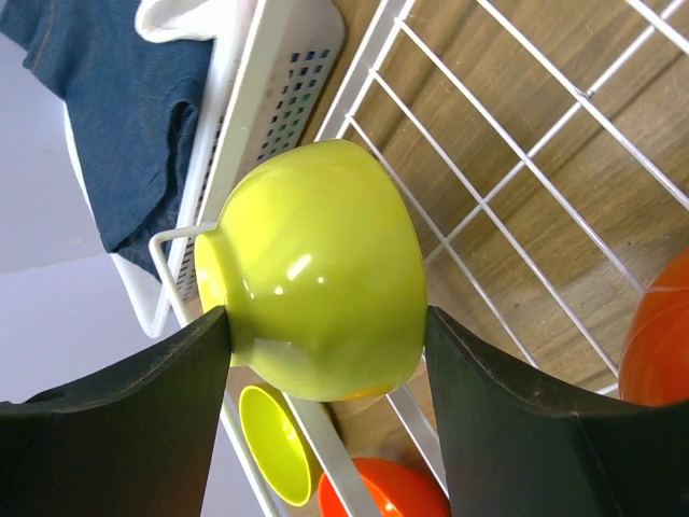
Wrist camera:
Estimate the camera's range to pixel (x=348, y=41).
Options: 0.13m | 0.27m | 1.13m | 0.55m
0.27m

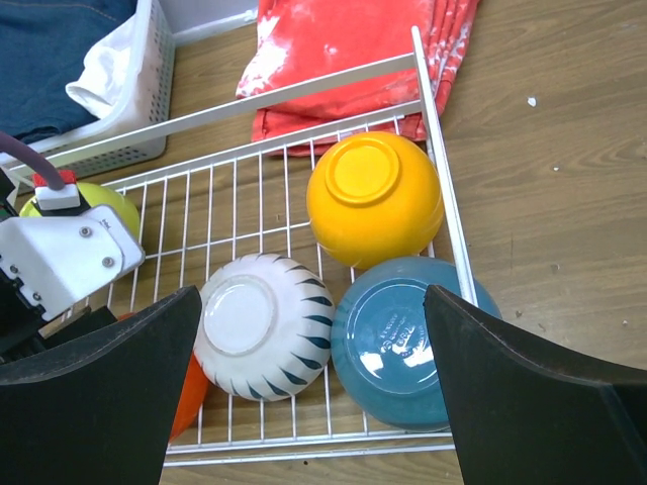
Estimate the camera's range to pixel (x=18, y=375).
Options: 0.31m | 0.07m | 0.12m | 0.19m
0.07m

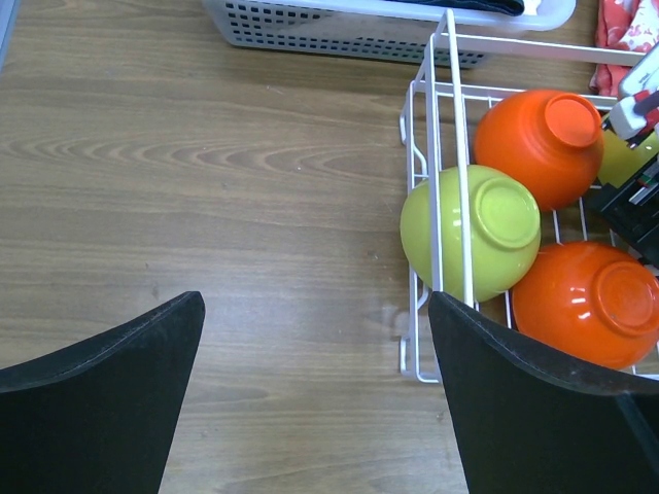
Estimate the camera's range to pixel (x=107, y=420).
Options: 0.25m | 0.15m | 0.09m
0.09m

